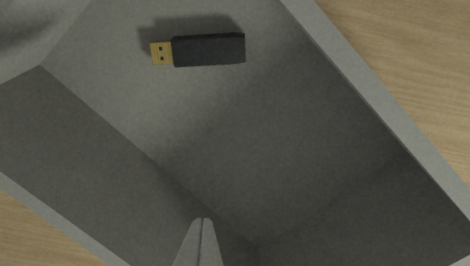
### Is the plug at x=200, y=50 in front of the bin at x=202, y=133, as seen from the camera? Return JSON.
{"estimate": true}

### I want to know how far the spot at pixel x=131, y=97 is from the camera. [centimetres] Return JSON.
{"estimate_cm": 20.7}

### The spot at pixel x=234, y=205 is further than the spot at pixel x=425, y=14 by how much in centimetres? Return JSON.
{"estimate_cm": 5.1}

